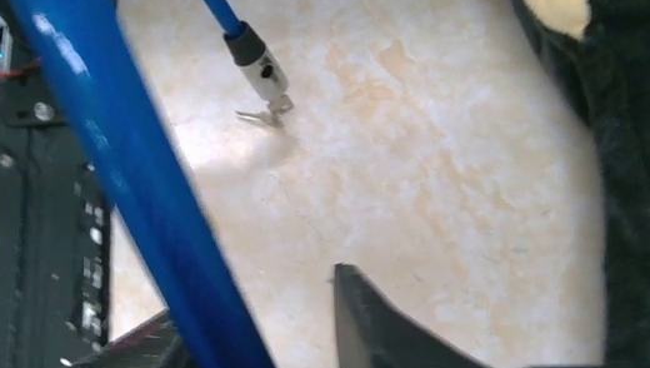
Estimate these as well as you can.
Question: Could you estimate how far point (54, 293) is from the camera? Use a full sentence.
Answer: The distance from the camera to point (54, 293) is 0.390 metres.

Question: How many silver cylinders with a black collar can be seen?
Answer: One

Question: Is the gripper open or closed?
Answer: The gripper is open.

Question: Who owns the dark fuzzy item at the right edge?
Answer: Can't tell from the photo

